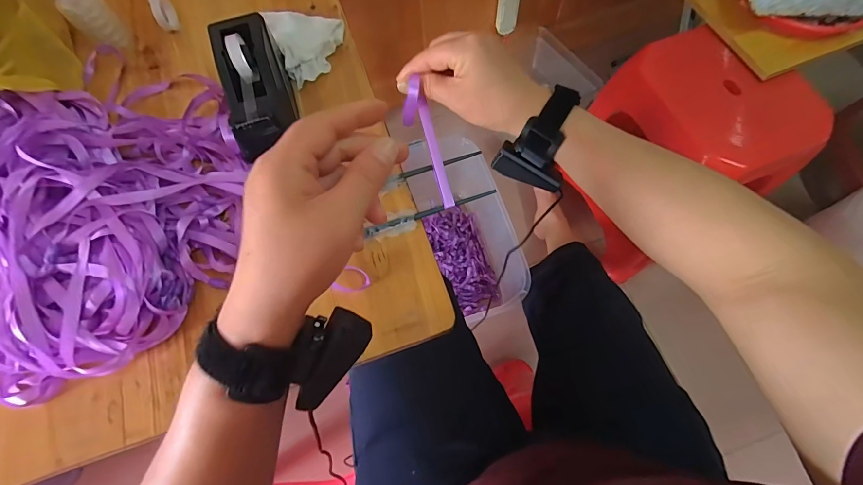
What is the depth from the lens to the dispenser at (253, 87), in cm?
39.9
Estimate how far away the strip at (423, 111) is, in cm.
37.1
